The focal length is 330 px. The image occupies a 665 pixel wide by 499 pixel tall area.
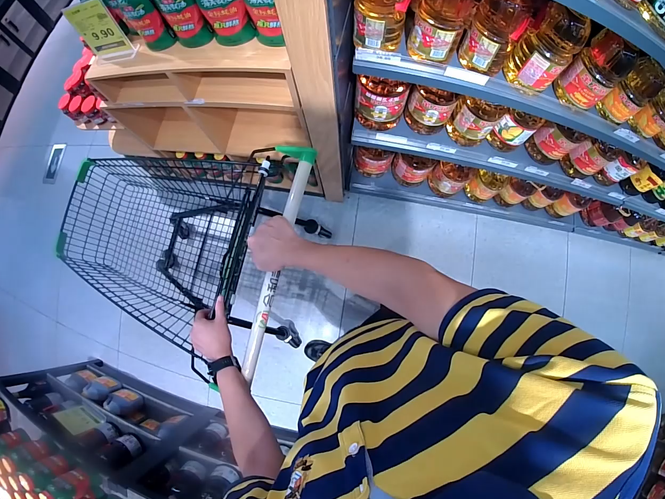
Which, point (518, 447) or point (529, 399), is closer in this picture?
point (518, 447)

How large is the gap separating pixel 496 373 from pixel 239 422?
1.396ft

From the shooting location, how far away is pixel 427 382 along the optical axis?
288mm

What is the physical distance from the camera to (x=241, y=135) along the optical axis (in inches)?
44.28

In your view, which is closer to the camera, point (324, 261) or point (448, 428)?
point (448, 428)

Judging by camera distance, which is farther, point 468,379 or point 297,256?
point 297,256

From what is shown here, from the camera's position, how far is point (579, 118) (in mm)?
639

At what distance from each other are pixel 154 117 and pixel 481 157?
123.1 cm

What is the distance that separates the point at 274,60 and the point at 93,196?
2.655ft

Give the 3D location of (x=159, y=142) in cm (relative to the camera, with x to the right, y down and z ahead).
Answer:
(-71.2, -42.9, 116.3)

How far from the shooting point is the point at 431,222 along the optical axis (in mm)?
1484

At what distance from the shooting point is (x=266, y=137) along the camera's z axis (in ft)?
3.669

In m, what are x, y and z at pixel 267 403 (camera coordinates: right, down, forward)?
(-0.307, 0.733, 1.416)

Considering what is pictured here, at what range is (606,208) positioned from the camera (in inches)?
44.58

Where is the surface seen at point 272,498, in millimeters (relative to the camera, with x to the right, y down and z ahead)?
(-63, 265, 270)

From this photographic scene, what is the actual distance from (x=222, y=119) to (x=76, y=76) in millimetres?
661

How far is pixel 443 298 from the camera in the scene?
32.4 centimetres

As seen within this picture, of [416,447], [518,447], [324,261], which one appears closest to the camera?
[518,447]

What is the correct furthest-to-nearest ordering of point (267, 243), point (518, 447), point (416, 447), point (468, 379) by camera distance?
point (267, 243) → point (468, 379) → point (416, 447) → point (518, 447)

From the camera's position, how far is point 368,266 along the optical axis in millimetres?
427

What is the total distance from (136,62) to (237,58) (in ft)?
0.955

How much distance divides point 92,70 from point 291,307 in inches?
47.84

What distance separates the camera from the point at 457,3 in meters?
0.482
